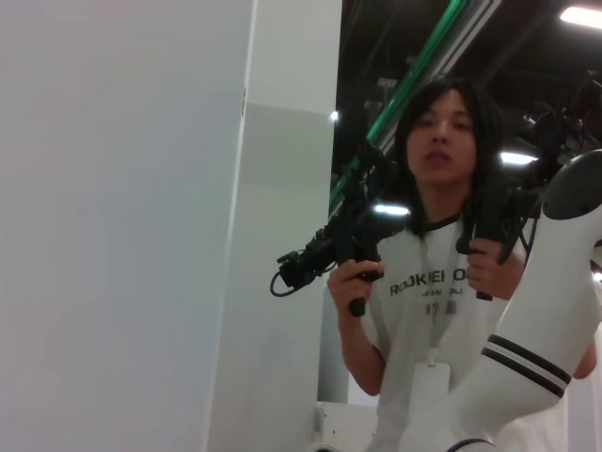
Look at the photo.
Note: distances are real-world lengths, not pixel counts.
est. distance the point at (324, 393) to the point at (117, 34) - 1.85 metres.
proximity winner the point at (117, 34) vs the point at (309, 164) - The point at (117, 34).
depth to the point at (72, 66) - 0.85 metres.
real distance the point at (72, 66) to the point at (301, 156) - 1.28 metres.
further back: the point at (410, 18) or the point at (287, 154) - The point at (410, 18).
